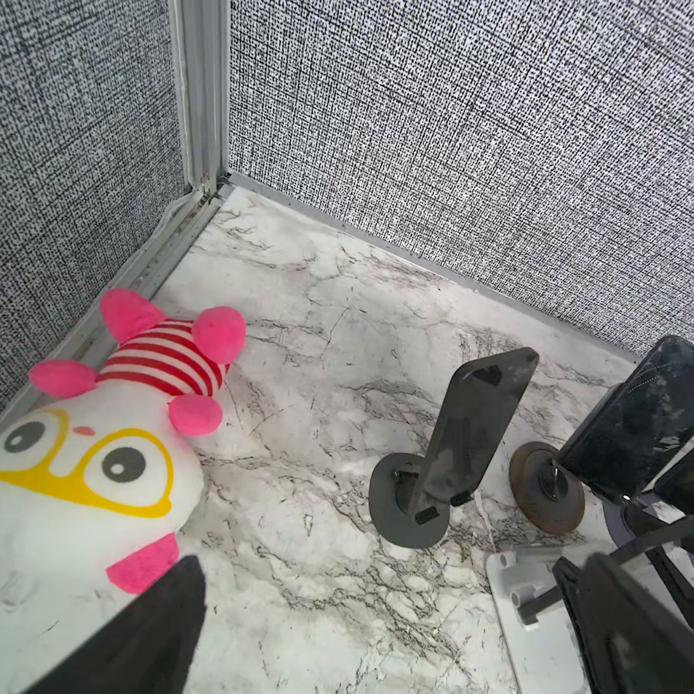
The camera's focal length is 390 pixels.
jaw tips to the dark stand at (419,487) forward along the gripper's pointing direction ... 0.153 metres
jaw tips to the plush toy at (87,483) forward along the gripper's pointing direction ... 0.109 metres
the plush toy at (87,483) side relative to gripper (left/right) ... left
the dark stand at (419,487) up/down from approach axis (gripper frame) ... down 0.121 metres
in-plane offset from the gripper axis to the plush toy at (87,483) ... left 0.172 metres, down 0.073 metres
